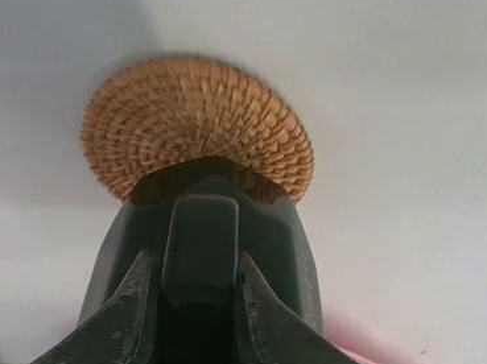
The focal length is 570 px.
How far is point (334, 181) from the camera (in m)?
0.240
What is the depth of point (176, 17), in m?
0.197
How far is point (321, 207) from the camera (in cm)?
25.4
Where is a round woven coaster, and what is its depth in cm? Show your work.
Pixel: (181, 108)
Edge pixels: (82, 127), (302, 129)
Size in pixels = √((302 − 82)² + (129 − 127)²) = 220 px
Actual size ≈ 9.1 cm
Depth = focal length × actual size ÷ size in pixels = 570 × 9.1 ÷ 220 = 23.6 cm
